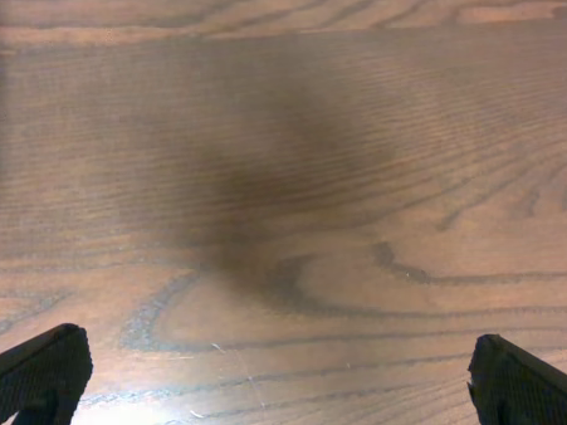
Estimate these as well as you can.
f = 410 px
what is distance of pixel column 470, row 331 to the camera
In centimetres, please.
28.4
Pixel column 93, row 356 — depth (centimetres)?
24.6
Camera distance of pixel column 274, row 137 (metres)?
0.303
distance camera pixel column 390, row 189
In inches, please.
12.0
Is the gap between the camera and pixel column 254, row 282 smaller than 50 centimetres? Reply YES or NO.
YES.
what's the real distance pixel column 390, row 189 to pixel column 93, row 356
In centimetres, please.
23.0
